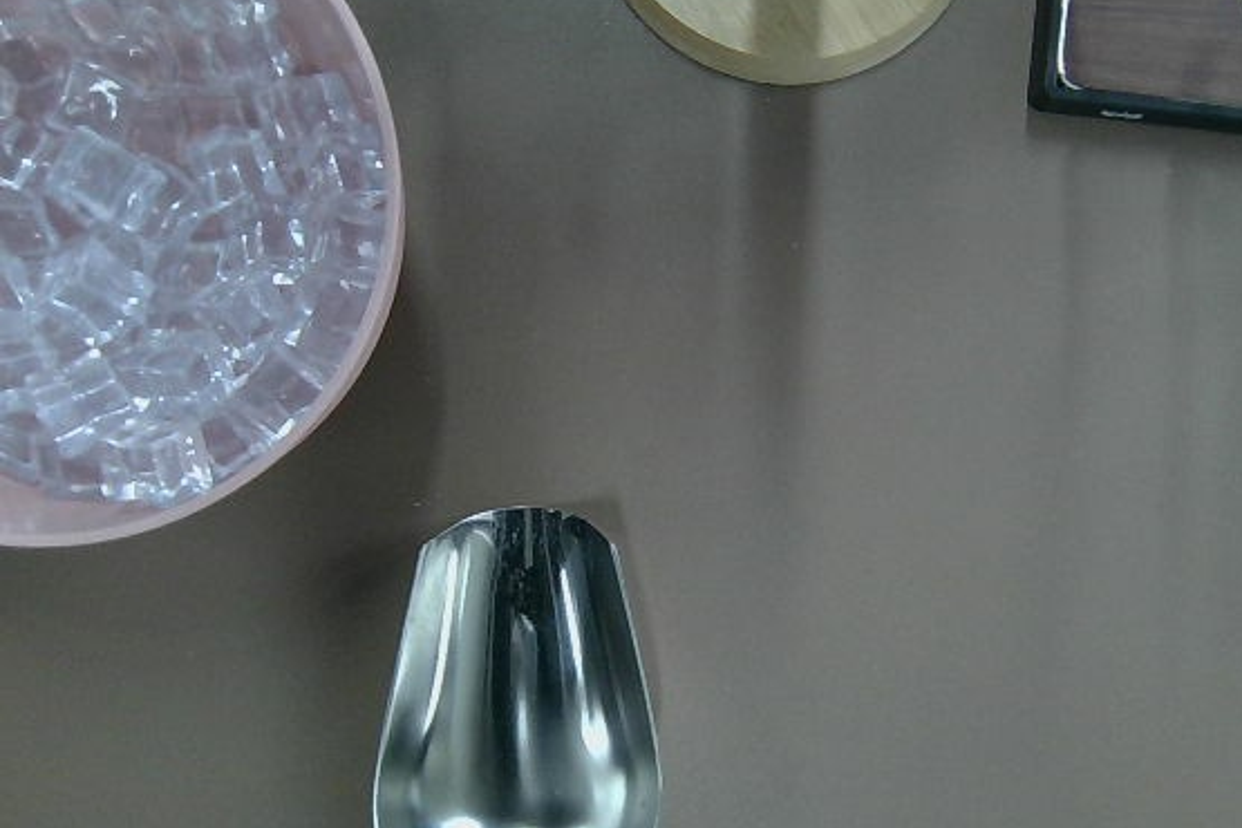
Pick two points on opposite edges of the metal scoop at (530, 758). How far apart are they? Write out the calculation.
Real size ≈ 9.6 cm
Edge pixels: (380, 740), (658, 775)
Size in the image = √((658 − 380)² + (775 − 740)²) = 280 px
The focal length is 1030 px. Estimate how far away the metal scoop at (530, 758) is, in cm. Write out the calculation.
Distance = focal length × real size / size in the image = 1030 × 9.6 / 280 = 35.3 cm
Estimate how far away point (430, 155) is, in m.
0.38
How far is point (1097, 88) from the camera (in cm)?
39.1
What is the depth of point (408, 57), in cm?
38.3
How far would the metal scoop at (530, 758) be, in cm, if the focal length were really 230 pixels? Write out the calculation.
Distance = focal length × real size / size in the image = 230 × 9.6 / 280 = 7.9 cm
